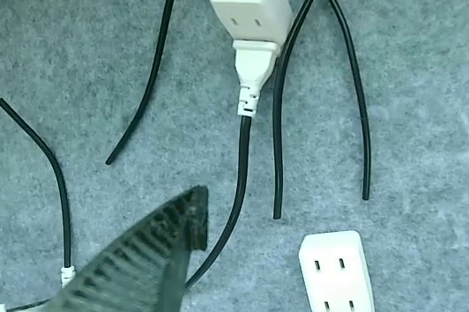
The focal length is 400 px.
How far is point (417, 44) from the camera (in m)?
0.191
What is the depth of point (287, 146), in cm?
21.7
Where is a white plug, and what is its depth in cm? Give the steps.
Location: (331, 256)
Opposite edges: (308, 292), (369, 279)
Size in pixels = sqrt((369 - 308)^2 + (292 - 279)^2) = 62 px
Actual size ≈ 3.1 cm
Distance = focal length * actual size / size in pixels = 400 * 3.1 / 62 = 20.0 cm
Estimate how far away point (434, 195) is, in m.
0.193
